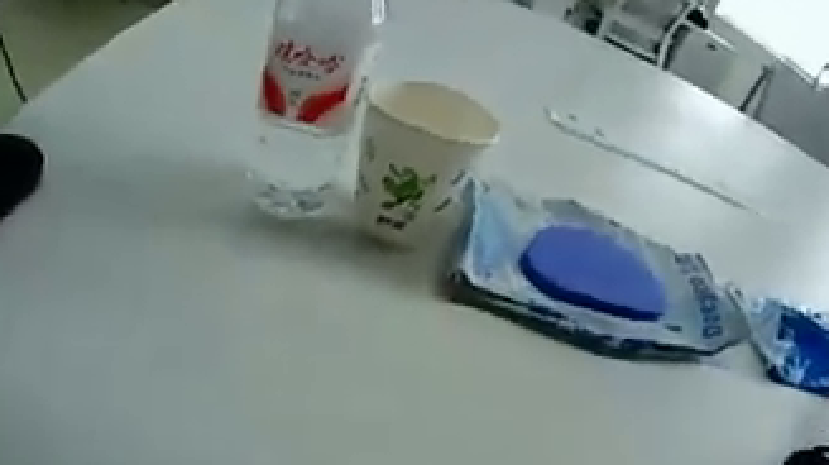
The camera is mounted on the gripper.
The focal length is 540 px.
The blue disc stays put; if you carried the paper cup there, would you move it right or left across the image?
right

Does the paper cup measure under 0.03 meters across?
No

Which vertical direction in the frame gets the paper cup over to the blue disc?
down

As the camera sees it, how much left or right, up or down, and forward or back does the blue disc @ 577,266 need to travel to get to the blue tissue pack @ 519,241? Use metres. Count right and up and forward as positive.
(-0.038, 0.016, -0.002)

